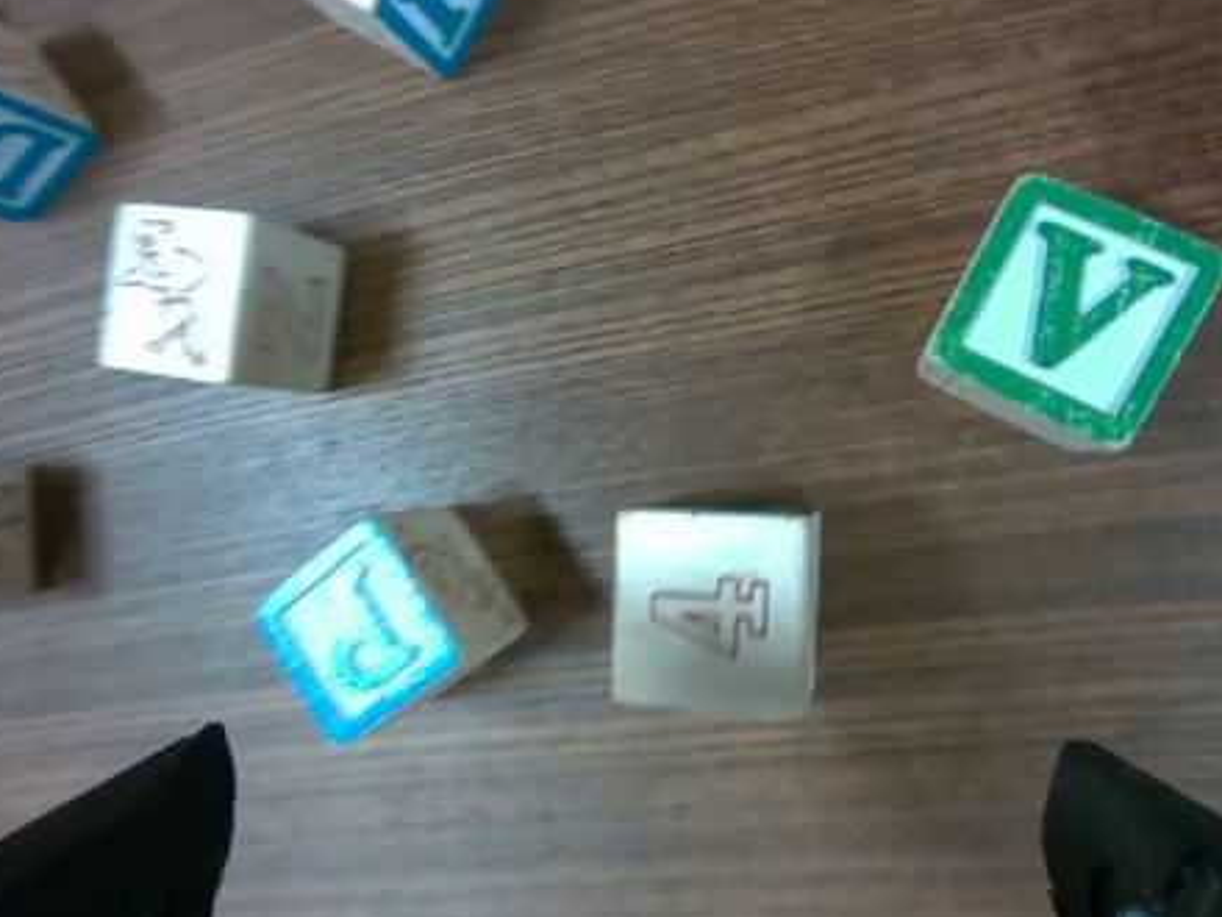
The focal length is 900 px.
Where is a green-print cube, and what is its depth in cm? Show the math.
Pixel: (1081, 301)
Edge pixels: (971, 264), (1175, 366)
Size in pixels = √((1175 − 971)² + (366 − 264)²) = 228 px
Actual size ≈ 3.0 cm
Distance from the camera = focal length × actual size / size in pixels = 900 × 3.0 / 228 = 11.8 cm
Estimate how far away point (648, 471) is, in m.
0.171
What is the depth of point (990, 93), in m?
0.155
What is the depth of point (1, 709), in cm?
21.2
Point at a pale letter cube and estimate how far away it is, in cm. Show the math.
Pixel: (223, 284)
Edge pixels: (215, 383), (230, 211)
Size in pixels = √((230 − 215)² + (383 − 211)²) = 173 px
Actual size ≈ 3.1 cm
Distance from the camera = focal length × actual size / size in pixels = 900 × 3.1 / 173 = 16.1 cm
